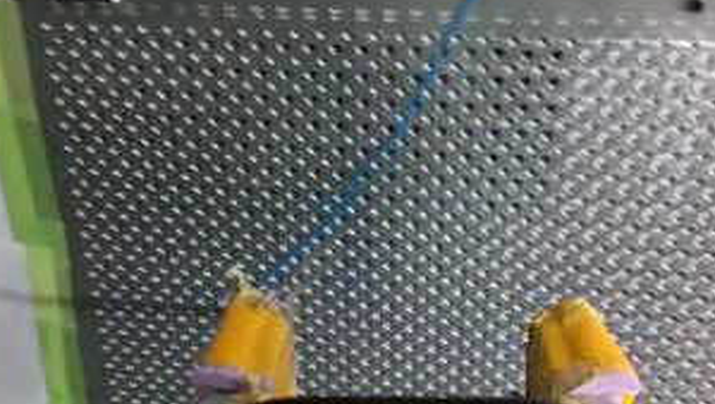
**Question:** For this image, determine the depth of the spot at pixel (254, 166). (in centimetres)
**Answer:** 58.9

**Question:** Between the spot at pixel (642, 221) and the spot at pixel (44, 331), which is further from where the shot was taken?
**Answer:** spot at pixel (44, 331)

**Question:** The spot at pixel (44, 331) is how far from the spot at pixel (254, 166) (centimetres)?
**Answer:** 28.8

**Question:** what depth is the spot at pixel (264, 84) at
(in centimetres)
**Answer:** 55.9

